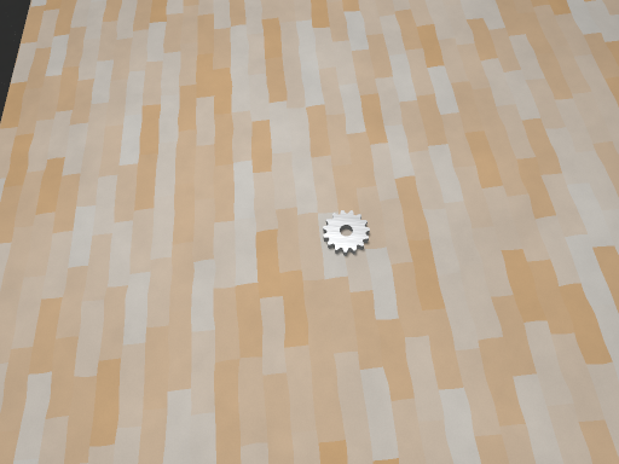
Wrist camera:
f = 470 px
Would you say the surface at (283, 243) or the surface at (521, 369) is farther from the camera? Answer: surface at (283, 243)
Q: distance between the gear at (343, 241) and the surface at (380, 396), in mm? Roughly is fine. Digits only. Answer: 120
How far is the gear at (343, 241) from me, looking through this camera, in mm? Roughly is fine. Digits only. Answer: 378
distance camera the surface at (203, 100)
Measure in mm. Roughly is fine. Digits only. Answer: 463
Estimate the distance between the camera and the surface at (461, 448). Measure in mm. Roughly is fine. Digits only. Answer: 315
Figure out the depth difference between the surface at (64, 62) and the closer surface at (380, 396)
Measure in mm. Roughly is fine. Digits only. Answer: 165
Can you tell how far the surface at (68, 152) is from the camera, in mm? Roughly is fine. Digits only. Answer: 445
